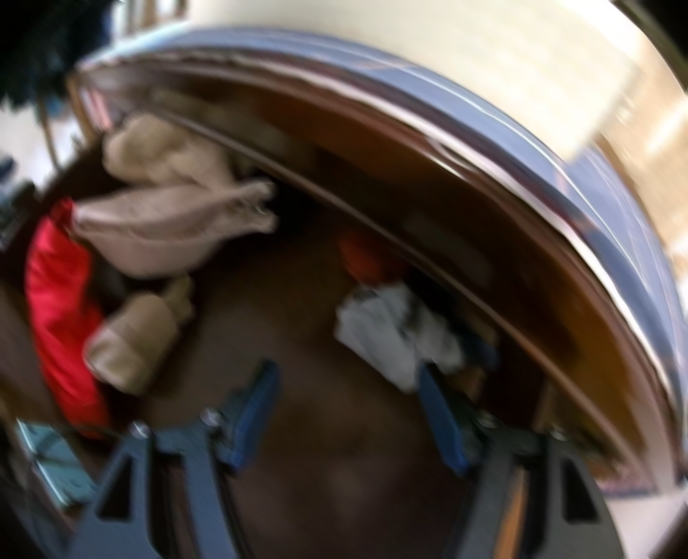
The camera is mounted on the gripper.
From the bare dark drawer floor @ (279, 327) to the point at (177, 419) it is 4 inches.
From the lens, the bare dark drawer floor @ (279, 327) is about 7 inches away.
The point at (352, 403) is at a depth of 7 inches.
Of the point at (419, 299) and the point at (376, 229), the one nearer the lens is the point at (376, 229).
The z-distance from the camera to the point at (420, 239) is 4 inches.
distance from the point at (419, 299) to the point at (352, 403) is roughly 3 inches
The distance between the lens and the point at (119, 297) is 6 inches.
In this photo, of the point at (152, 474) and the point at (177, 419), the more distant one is the point at (177, 419).
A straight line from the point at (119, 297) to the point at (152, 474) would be 6 inches long.
